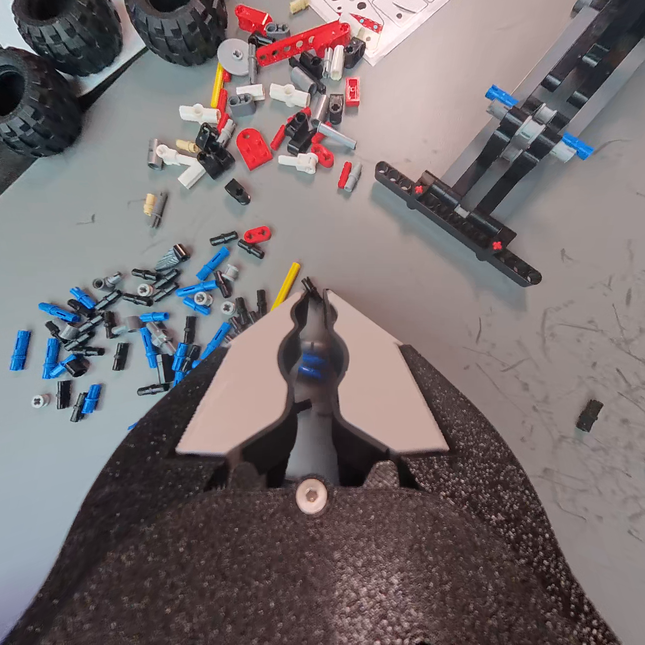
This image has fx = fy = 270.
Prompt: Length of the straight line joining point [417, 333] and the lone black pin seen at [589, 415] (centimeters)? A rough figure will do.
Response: I'd say 9 cm.

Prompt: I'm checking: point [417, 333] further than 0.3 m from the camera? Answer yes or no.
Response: no

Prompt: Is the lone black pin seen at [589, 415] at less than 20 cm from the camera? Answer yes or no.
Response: yes

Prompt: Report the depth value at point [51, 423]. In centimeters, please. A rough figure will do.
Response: It's roughly 16 cm from the lens.

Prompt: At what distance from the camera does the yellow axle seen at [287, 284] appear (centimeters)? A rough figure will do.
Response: Approximately 15 cm.

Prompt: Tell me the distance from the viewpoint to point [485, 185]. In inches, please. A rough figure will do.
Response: I'd say 6 in.

